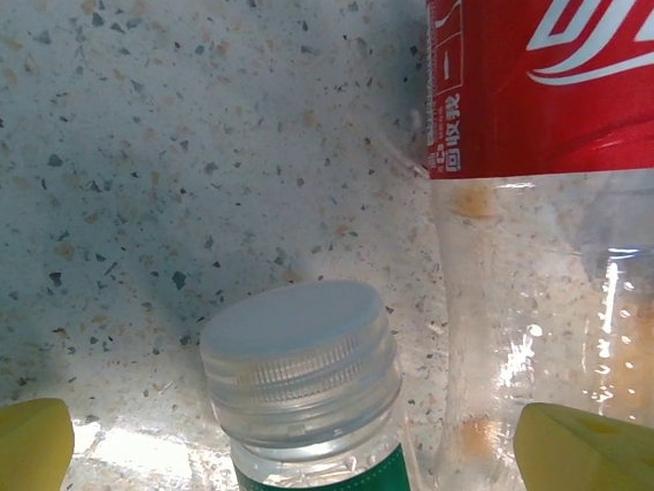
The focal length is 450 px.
Input: If a robot told to pick up whichever of the red-labelled bottle at 539,77 or the pale cap at 305,351 is on the right grabbed the wrong one, which did it grab?
Output: the pale cap
Input: If image x increased to the left instead, would the x of the red-labelled bottle at 539,77 minus the x of the pale cap at 305,351 be positive or negative?
Output: negative
